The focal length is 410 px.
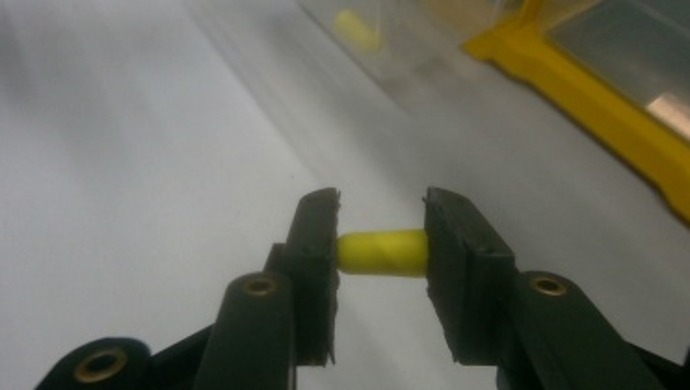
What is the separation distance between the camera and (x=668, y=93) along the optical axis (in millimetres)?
167

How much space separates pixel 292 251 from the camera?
74 millimetres

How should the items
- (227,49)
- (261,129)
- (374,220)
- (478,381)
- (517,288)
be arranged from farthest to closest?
(227,49) → (261,129) → (374,220) → (478,381) → (517,288)

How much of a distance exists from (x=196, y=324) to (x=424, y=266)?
10.4 centimetres

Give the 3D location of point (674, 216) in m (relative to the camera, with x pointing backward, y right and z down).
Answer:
(-0.178, 0.146, 0.009)

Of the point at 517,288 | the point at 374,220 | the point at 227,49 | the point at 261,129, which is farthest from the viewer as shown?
the point at 227,49

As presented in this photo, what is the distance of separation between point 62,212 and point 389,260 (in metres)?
0.16

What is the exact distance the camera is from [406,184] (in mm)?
185

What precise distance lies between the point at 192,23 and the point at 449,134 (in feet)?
0.55

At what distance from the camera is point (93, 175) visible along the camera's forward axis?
0.19 m

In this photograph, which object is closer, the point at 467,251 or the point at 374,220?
the point at 467,251

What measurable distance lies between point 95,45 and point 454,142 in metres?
0.21

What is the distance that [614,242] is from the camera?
0.17 metres

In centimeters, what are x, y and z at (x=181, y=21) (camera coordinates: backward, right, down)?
(-24.4, -9.9, -10.6)

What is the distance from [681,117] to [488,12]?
0.306ft

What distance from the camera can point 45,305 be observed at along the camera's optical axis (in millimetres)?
155

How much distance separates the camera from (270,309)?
0.205 feet

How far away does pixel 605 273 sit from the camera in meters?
0.17

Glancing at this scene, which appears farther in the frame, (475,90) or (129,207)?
(475,90)

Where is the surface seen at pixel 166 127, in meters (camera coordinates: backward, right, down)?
(-0.201, -0.089, -0.034)

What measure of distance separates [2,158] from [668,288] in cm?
29.9

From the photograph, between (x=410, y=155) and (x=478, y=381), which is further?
(x=410, y=155)

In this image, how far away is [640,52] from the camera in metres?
0.17
